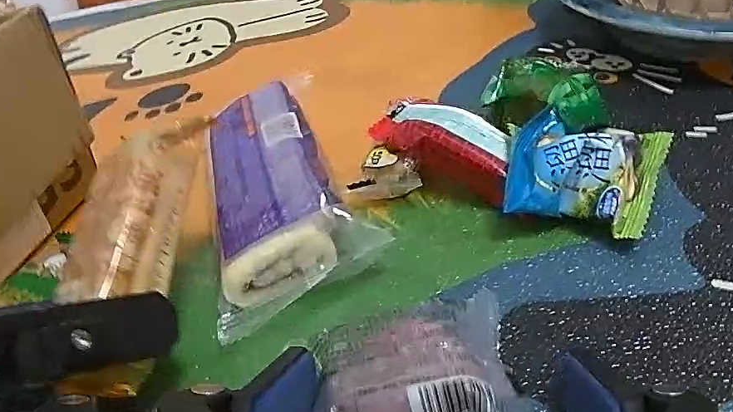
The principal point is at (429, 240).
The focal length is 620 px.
Q1. What are the coordinates, in meters, of the purple roll cake in a camera-centered frame with axes x right, y down, z forward?
A1. (-0.056, -0.005, 0.211)

